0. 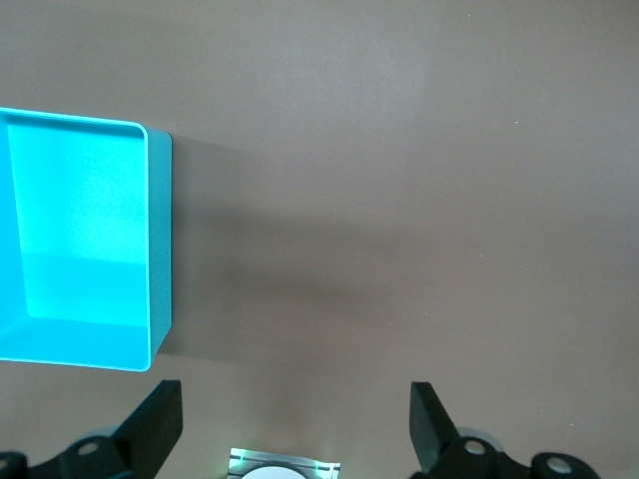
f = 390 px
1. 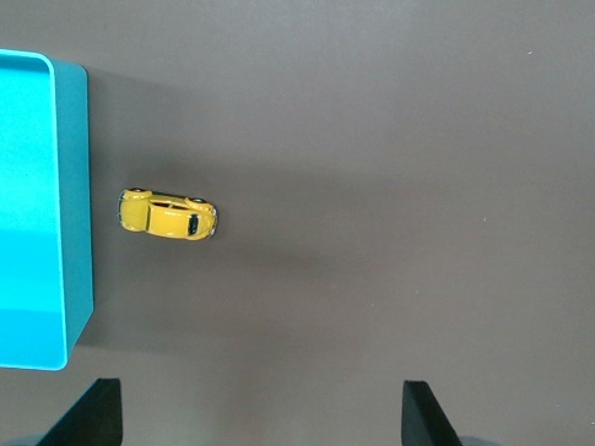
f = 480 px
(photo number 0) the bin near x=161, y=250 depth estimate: 52 centimetres
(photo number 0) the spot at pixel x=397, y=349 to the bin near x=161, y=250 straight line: 39 centimetres
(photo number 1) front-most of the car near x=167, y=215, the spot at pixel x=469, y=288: the car near x=167, y=215
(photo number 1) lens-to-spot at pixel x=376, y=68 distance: 51 centimetres
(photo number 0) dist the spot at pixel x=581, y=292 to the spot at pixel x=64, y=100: 80 centimetres
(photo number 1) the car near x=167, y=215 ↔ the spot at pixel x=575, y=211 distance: 48 centimetres
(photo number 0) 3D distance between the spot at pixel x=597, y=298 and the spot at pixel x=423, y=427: 62 centimetres
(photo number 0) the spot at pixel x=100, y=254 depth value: 57 centimetres
